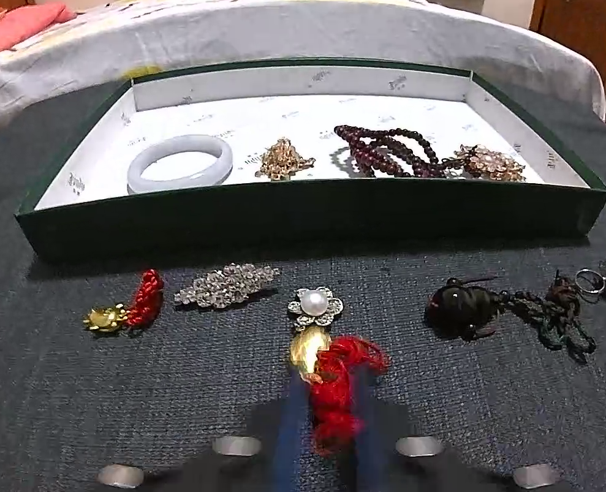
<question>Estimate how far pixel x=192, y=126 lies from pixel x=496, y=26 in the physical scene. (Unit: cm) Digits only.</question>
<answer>53.0</answer>
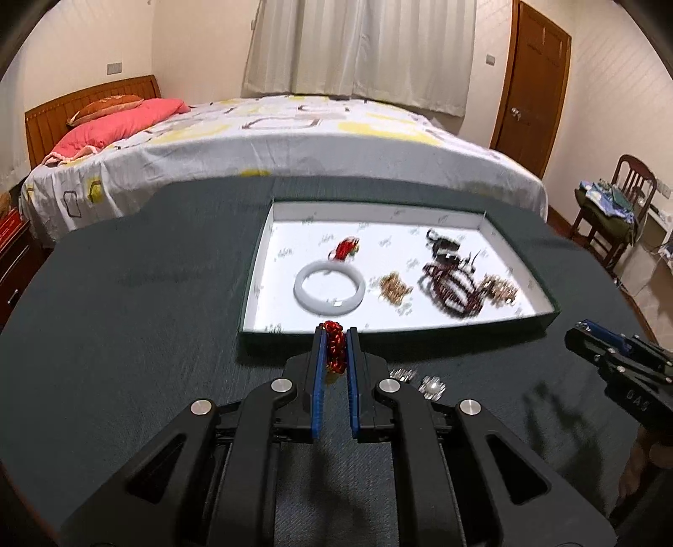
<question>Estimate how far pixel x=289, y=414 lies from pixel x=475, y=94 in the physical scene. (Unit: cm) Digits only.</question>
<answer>235.0</answer>
